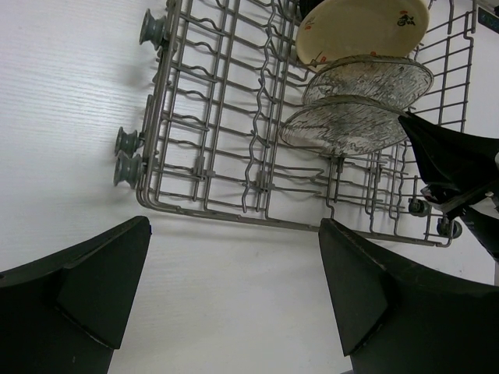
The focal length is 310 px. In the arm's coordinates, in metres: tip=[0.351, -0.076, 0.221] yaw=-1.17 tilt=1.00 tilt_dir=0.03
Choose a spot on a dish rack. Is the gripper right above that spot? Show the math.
Dish rack: pixel (212, 160)
Going straight down, the gripper lands at: (145, 207)
Error right in the image ≈ 0.077 m
Error up in the image ≈ 0.055 m
Image right, in the arm's axes = (cos(yaw), sin(yaw)) = (cos(-1.17), sin(-1.17)) = (0.390, -0.921)
Image up, in the arm's axes = (-sin(yaw), cos(yaw)) = (0.921, 0.390)
Move = error right × image right + error up × image up = 0.077 × (0.390, -0.921) + 0.055 × (0.921, 0.390) = (0.081, -0.049) m
Target = tip + move = (0.351, -0.076) + (0.081, -0.049) = (0.432, -0.125) m
Length of the move = √(0.081² + (-0.049)²) = 0.095 m
Lined up (within 0.02 m)? 0.095 ≥ 0.02, so no
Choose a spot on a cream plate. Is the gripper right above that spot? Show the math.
Cream plate: pixel (340, 29)
Going straight down, the gripper lands at: (145, 207)
Error right in the image ≈ 0.214 m
Error up in the image ≈ 0.218 m
Image right, in the arm's axes = (cos(yaw), sin(yaw)) = (cos(-1.17), sin(-1.17)) = (0.390, -0.921)
Image up, in the arm's axes = (-sin(yaw), cos(yaw)) = (0.921, 0.390)
Move = error right × image right + error up × image up = 0.214 × (0.390, -0.921) + 0.218 × (0.921, 0.390) = (0.284, -0.112) m
Target = tip + move = (0.351, -0.076) + (0.284, -0.112) = (0.635, -0.188) m
Length of the move = √(0.284² + (-0.112)²) = 0.305 m
Lined up (within 0.02 m)? 0.305 ≥ 0.02, so no
